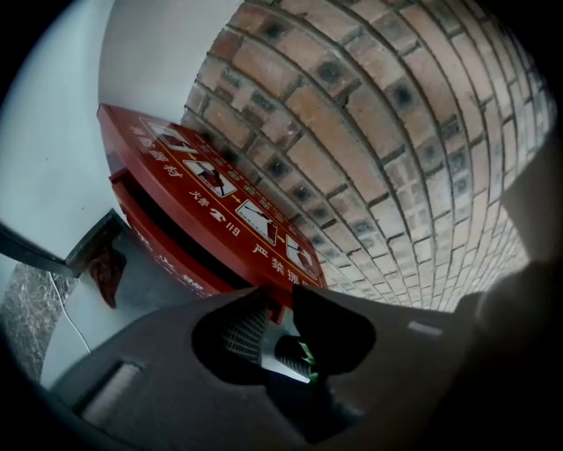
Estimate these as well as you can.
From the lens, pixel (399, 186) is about 7.5 inches away.
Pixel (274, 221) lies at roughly 7.8 inches from the camera.
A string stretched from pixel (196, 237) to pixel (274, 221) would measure 4.6 inches.
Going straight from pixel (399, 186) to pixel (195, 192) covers 12.1 inches.
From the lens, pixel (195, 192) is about 4.4 inches away.
